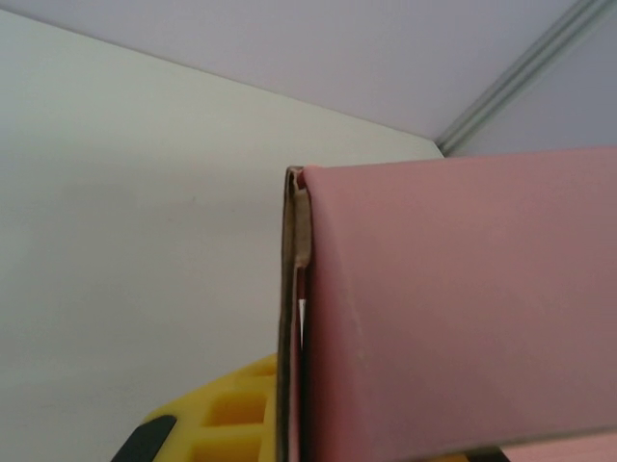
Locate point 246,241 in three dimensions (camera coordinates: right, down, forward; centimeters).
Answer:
(-5.6, 1.0, 36.2)

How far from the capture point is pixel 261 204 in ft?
1.32

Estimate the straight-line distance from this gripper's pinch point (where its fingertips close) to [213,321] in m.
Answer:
0.22

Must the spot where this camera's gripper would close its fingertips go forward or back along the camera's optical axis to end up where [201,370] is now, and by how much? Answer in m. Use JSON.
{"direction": "forward", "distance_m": 0.175}

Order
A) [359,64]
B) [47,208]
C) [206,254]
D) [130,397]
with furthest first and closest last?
[359,64], [206,254], [47,208], [130,397]

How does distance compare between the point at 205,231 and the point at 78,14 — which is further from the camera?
the point at 78,14

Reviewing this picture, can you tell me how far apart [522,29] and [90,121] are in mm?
648

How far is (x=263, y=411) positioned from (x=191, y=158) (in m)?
0.35

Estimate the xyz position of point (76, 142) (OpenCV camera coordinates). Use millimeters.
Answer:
(-198, -76, 325)

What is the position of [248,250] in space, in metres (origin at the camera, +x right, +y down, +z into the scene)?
(-0.053, 0.018, 0.356)

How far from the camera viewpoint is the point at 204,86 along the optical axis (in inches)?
18.78

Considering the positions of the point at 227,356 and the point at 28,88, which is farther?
the point at 28,88

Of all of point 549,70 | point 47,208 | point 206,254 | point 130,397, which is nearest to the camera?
point 130,397

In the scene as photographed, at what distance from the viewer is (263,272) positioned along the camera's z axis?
1.147 feet

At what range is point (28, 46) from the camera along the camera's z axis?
36.0 cm

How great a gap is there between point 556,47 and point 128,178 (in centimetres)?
68.7

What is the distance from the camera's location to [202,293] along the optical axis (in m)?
0.30

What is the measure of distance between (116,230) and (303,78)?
1.218 ft

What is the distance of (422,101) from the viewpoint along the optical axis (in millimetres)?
681

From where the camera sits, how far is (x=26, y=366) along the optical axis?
21.6cm

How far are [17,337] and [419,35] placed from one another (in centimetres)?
59.1

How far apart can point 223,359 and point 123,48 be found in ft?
1.24

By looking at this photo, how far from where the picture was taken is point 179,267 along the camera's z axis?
0.31 meters

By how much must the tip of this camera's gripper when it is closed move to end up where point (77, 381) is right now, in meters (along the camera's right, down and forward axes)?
(-0.138, 0.056, 0.131)

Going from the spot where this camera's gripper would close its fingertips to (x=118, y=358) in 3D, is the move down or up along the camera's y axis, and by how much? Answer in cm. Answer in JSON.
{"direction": "down", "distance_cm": 4.8}

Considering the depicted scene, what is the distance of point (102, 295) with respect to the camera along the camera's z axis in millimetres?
262

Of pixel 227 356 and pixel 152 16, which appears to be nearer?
pixel 227 356
